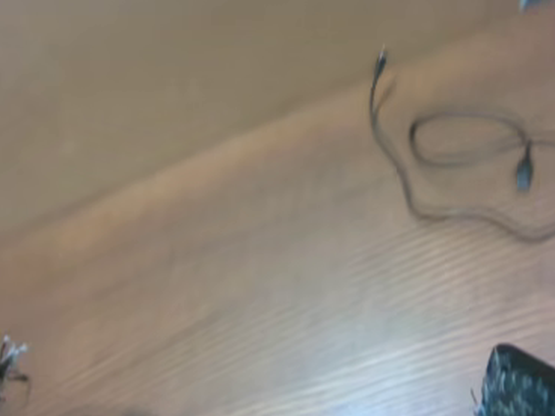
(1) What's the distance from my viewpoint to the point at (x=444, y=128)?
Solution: 64.4 cm
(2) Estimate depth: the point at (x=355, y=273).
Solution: 57.8 cm
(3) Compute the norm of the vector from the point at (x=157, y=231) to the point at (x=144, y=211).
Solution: 4.6 cm
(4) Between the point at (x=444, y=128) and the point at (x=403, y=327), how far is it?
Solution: 26.8 cm
